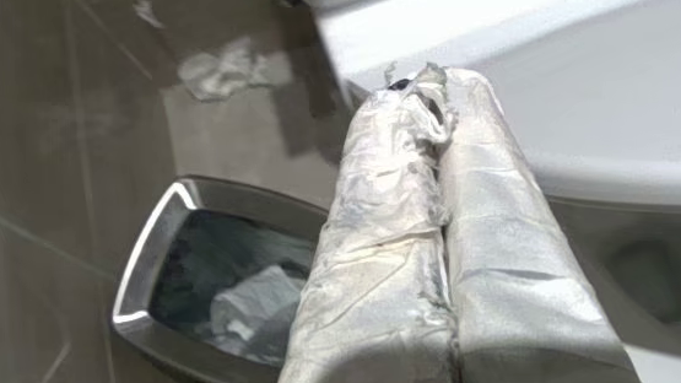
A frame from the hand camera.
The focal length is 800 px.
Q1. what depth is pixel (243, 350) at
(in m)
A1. 0.768

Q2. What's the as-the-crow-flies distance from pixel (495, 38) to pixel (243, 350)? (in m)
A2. 0.383

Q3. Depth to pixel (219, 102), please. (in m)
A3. 1.188

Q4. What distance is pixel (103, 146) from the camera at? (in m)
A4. 0.915

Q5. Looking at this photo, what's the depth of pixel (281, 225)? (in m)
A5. 0.763

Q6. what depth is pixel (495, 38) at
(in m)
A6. 0.593

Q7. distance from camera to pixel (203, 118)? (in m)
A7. 1.188

